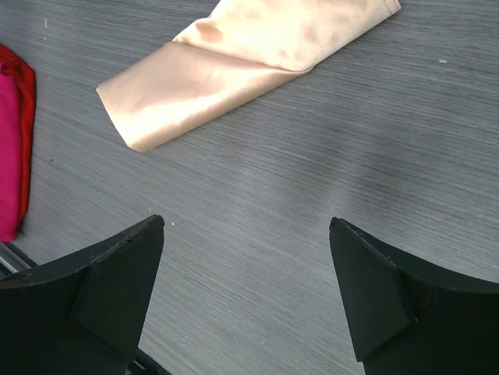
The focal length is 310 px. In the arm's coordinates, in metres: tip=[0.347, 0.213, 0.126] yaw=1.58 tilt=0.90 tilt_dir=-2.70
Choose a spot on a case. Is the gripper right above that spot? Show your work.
Case: pixel (234, 62)
Going straight down, the gripper lands at: (311, 200)
Error right in the image ~ -0.056 m
Error up in the image ~ 0.108 m
Image right, in the arm's axes = (cos(yaw), sin(yaw)) = (cos(1.58), sin(1.58)) = (-0.009, 1.000)
Image up, in the arm's axes = (-sin(yaw), cos(yaw)) = (-1.000, -0.009)
Move = error right * image right + error up * image up = -0.056 * (-0.009, 1.000) + 0.108 * (-1.000, -0.009) = (-0.107, -0.057) m
Goal = tip + move = (0.347, 0.213) + (-0.107, -0.057) = (0.240, 0.156) m
Length of the move = sqrt((-0.107)**2 + (-0.057)**2) = 0.121 m
Lined up (within 0.02 m)? 0.121 >= 0.02, so no
